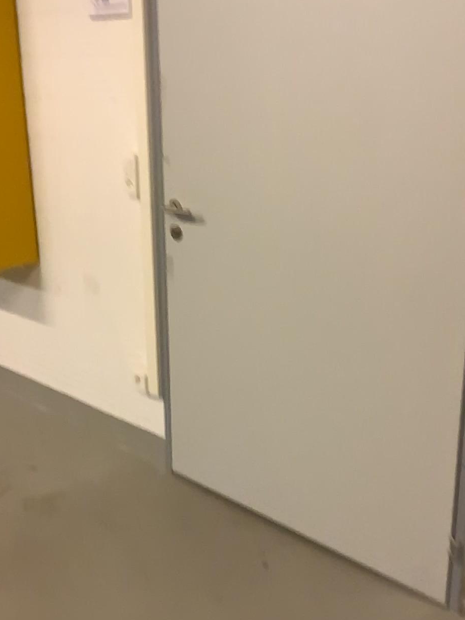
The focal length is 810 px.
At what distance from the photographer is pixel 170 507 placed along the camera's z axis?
2.81m

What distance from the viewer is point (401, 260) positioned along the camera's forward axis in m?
2.13

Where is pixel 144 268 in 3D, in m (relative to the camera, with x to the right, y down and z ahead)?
(-0.32, -0.15, 2.88)

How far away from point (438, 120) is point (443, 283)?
404 mm

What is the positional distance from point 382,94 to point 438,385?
77 centimetres

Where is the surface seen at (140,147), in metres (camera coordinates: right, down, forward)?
(-0.32, -0.55, 2.73)

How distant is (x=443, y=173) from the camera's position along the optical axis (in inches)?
78.2

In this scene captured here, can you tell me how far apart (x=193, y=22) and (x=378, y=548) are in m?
1.67

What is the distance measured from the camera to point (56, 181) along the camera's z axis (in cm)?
314

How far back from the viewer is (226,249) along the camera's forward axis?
8.41 ft

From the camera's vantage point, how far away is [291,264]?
7.85 feet

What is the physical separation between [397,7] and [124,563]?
5.82 ft

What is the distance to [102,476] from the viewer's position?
118 inches

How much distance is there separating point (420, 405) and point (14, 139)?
6.28ft

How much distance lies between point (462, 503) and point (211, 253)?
3.51ft

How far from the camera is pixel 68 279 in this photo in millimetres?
3250

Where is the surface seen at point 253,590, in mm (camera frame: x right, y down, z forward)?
(62, 821, 2374)

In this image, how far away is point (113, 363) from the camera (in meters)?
3.15
